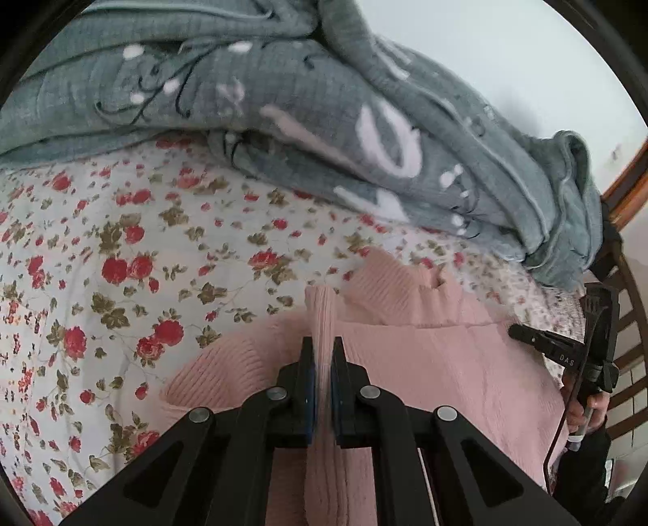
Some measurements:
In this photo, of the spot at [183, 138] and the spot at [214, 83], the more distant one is the spot at [183, 138].
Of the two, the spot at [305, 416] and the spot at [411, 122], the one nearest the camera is the spot at [305, 416].
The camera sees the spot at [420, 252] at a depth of 28 centimeters.
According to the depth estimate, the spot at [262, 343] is 14 centimeters from the camera.
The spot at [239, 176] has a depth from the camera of 23 centimeters.
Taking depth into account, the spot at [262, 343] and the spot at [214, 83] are 20 centimeters apart.
